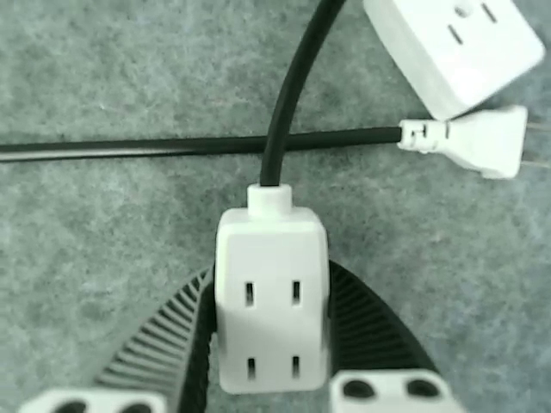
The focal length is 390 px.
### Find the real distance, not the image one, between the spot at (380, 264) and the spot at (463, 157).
4 cm

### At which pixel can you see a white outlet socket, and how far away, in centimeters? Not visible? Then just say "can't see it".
(271, 300), 10 cm

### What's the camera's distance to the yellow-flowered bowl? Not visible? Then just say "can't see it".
can't see it

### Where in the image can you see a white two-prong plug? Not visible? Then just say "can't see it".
(478, 142)

